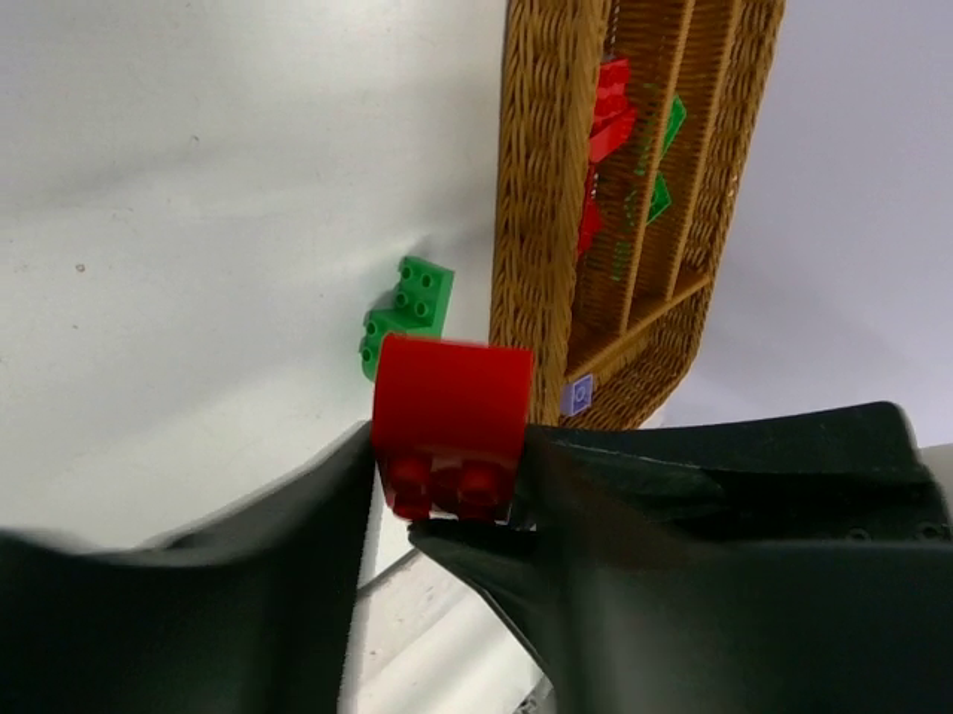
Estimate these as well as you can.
If the two were slid sideways, each keeping its distance from the camera, until they overlapped in the picture, which of the green lego at pixel (x=422, y=296) or the red lego at pixel (x=451, y=400) would be partly hidden?
the green lego

To make the red lego at pixel (x=451, y=400) as far from the camera as the green lego at pixel (x=422, y=296), which way would the red lego at pixel (x=451, y=400) need to move, toward the camera or away from the camera?
away from the camera

